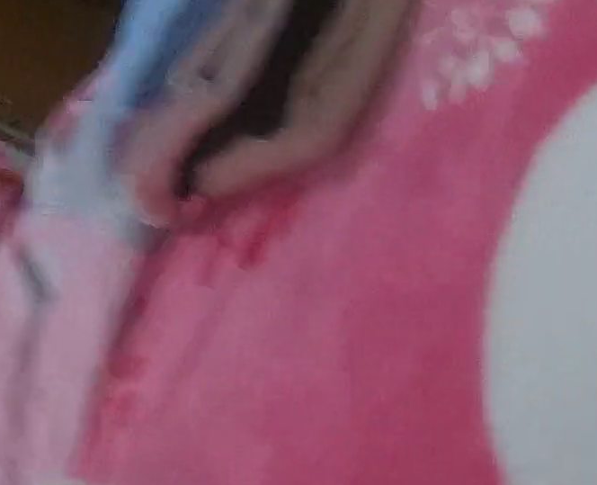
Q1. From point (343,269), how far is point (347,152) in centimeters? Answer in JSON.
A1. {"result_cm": 7.3}

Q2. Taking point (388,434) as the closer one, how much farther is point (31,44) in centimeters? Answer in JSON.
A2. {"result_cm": 214.0}

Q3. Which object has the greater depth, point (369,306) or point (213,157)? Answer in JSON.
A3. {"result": "point (213,157)"}

